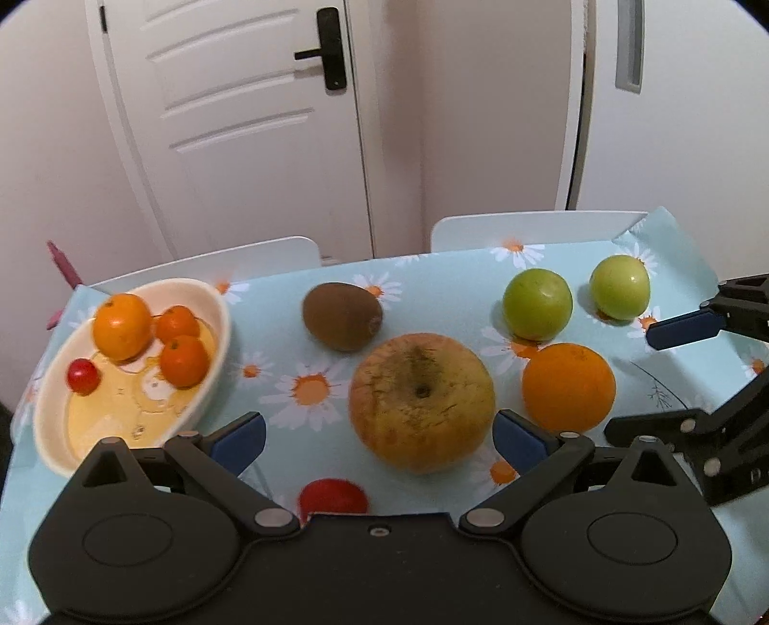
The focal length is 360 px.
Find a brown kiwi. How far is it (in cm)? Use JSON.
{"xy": [342, 315], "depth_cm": 24.2}
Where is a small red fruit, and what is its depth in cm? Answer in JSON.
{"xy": [332, 495], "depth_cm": 16.0}
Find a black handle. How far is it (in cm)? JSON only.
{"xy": [329, 31], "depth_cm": 74.1}
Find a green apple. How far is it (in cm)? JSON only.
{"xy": [538, 302], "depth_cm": 22.4}
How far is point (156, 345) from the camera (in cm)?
26.8
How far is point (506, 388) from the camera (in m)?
0.224
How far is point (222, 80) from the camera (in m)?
0.803
